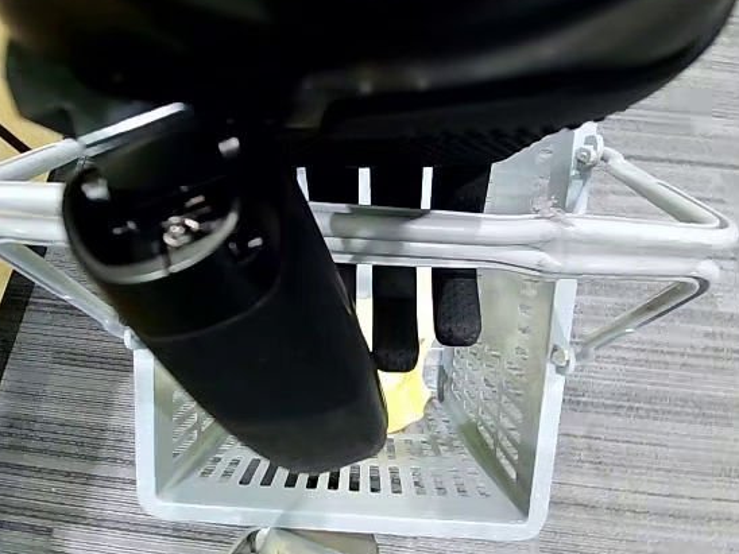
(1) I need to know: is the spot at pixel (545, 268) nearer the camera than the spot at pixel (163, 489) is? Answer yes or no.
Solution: yes
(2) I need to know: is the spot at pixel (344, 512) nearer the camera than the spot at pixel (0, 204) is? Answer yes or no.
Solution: no
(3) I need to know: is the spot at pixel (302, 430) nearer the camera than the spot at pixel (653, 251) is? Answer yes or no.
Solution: yes
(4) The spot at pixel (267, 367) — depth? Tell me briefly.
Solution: 6.8 centimeters, roughly.
